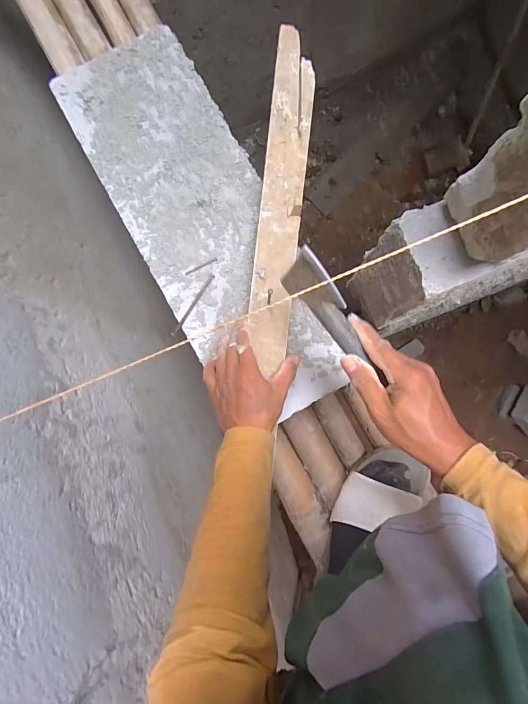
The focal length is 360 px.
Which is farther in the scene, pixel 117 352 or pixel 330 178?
pixel 330 178

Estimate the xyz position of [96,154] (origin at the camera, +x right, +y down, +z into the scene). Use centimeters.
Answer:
(-24.1, -28.4, 51.8)

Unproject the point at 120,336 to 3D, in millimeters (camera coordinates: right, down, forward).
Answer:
(-412, -43, 1036)

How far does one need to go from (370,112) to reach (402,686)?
104.72 inches

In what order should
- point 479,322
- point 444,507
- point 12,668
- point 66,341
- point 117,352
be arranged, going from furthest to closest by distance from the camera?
1. point 479,322
2. point 117,352
3. point 66,341
4. point 12,668
5. point 444,507

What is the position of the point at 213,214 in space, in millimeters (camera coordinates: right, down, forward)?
(-72, -196, 514)

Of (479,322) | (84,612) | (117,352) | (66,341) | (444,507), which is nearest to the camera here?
(444,507)

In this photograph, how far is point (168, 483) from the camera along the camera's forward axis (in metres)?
1.031

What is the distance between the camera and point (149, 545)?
806 millimetres

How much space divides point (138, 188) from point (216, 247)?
141 millimetres

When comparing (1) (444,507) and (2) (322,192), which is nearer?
(1) (444,507)

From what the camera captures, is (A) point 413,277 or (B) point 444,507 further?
(A) point 413,277

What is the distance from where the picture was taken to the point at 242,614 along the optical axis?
310mm

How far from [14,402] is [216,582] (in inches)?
18.95

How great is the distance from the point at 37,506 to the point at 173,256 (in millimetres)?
443

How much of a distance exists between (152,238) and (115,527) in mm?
565

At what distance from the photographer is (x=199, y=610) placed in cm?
30.7

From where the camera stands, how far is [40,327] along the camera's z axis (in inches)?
28.73

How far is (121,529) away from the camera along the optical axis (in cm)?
73.2

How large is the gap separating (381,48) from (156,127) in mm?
2243

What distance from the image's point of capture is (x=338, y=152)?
7.325 feet

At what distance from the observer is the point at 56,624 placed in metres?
0.520

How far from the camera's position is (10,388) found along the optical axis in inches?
23.71
